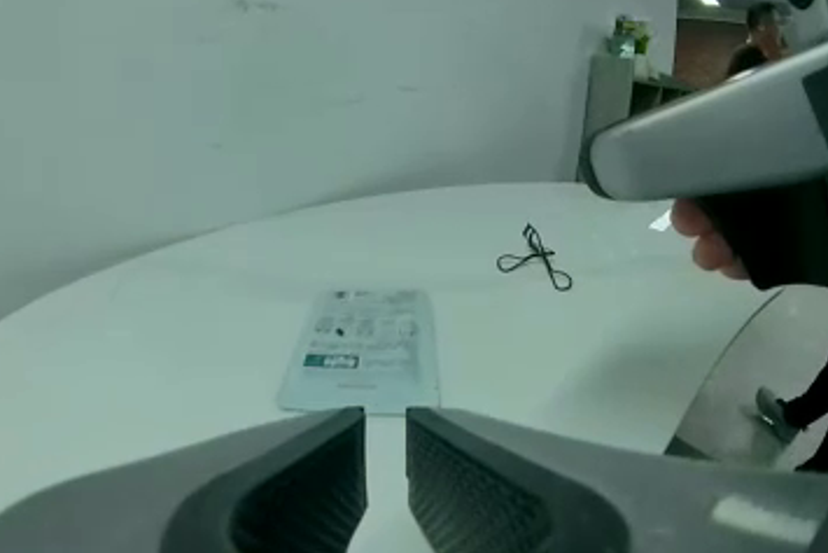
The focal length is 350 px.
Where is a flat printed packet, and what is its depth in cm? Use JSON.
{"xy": [360, 348], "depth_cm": 27.5}
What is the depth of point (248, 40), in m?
0.43
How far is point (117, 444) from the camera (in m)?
0.19
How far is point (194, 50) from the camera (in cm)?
39.5
